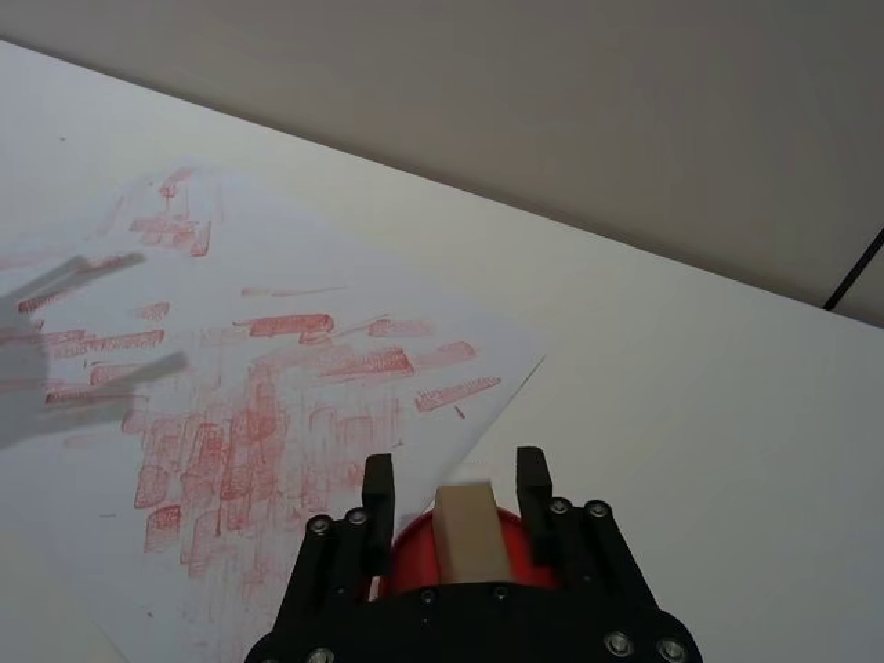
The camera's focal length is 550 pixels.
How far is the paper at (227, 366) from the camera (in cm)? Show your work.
Actual size ≈ 20.3 cm
Edge pixels: (41, 544), (358, 242)
Size in the image = √((358 − 41)² + (544 − 242)²) = 438 px
Distance = focal length × actual size ÷ size in the image = 550 × 20.3 ÷ 438 = 25.5 cm
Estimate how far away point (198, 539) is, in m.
0.207
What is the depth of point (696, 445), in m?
0.233
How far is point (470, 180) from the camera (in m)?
0.365
